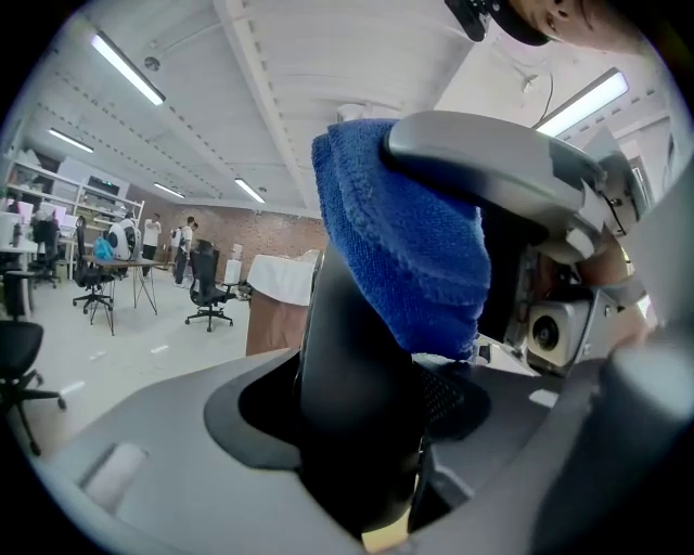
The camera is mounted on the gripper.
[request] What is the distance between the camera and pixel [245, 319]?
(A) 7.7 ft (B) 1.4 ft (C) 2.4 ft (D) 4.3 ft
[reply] A
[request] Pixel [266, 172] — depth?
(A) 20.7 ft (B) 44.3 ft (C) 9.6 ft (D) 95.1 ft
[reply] C
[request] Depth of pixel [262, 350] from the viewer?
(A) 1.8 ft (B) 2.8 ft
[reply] B
